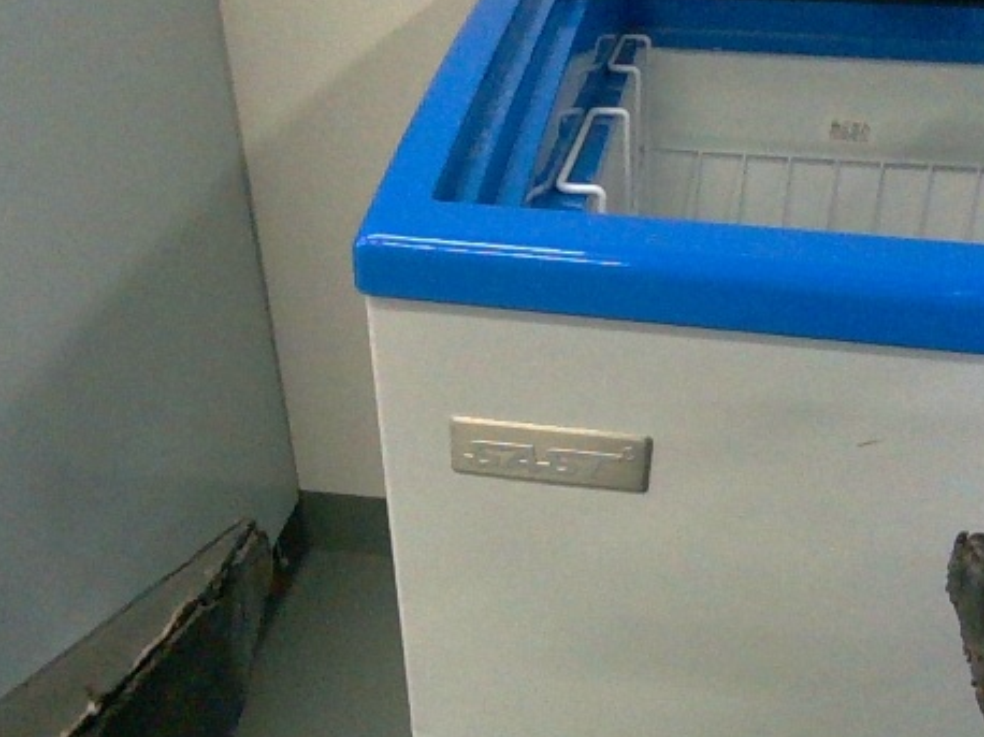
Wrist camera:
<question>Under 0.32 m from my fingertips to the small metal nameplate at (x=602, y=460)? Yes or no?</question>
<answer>Yes</answer>
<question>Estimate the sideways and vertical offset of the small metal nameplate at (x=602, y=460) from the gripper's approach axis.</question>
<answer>0.017 m right / 0.111 m down</answer>
